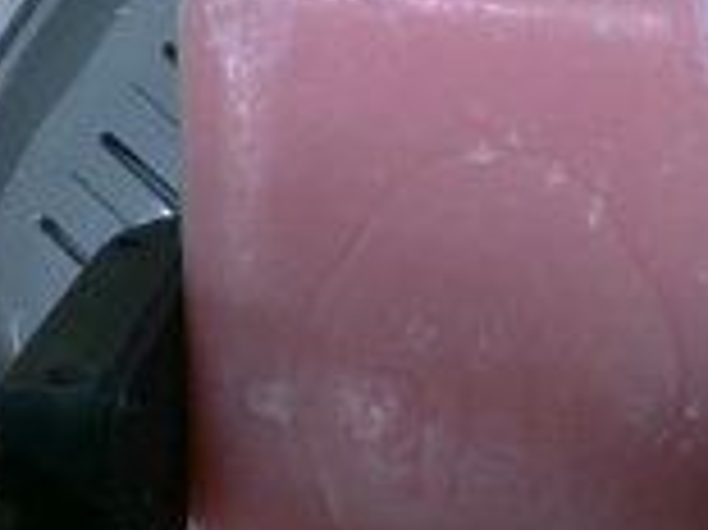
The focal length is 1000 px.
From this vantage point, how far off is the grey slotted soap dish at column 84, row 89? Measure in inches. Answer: 5.8 inches
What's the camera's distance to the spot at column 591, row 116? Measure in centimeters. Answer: 7.5 centimeters
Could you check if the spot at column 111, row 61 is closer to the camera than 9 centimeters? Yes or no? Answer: no
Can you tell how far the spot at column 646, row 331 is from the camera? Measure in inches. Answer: 3.1 inches
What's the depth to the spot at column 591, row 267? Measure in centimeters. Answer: 7.8 centimeters
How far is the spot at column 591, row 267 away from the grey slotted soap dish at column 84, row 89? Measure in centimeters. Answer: 9.4 centimeters
